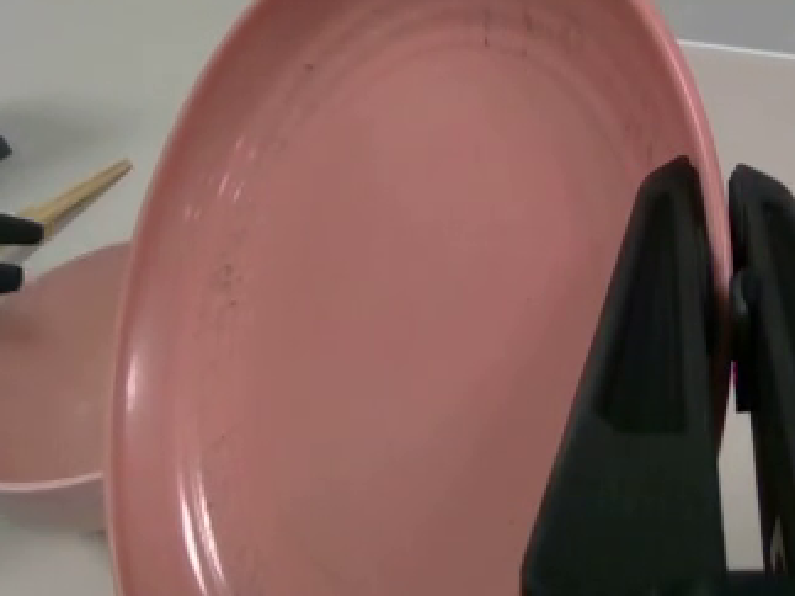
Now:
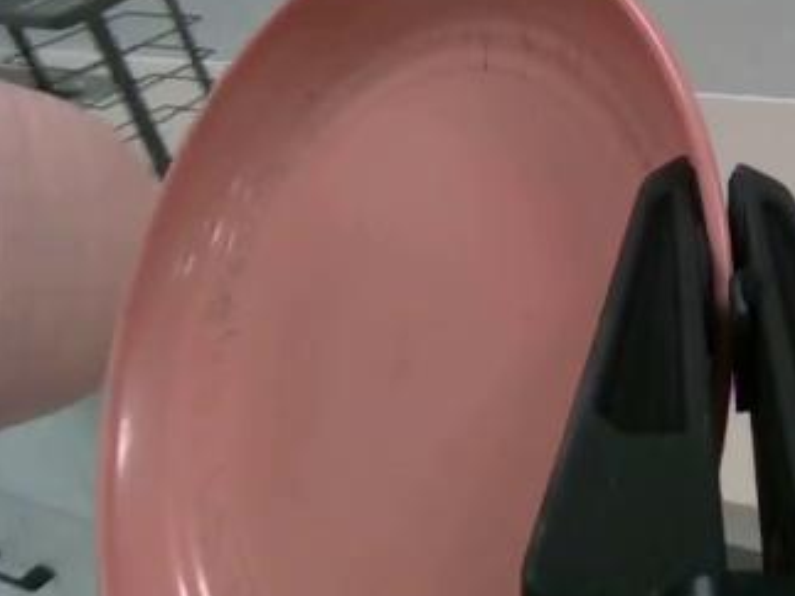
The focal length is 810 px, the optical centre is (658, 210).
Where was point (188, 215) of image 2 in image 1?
moved
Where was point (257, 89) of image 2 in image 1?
moved
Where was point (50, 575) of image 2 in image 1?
out of view
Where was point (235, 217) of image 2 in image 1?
moved
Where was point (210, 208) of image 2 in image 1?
moved
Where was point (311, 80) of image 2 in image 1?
moved
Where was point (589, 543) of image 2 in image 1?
on the gripper
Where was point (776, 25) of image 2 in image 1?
out of view
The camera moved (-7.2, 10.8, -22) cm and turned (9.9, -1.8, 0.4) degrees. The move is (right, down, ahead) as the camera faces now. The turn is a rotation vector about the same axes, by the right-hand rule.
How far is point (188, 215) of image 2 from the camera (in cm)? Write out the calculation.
Match in image 1: it moved, so can't triangulate
Depth by eye: about 17.6 cm
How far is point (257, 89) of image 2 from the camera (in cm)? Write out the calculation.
Match in image 1: it moved, so can't triangulate
Depth by eye: about 16.9 cm
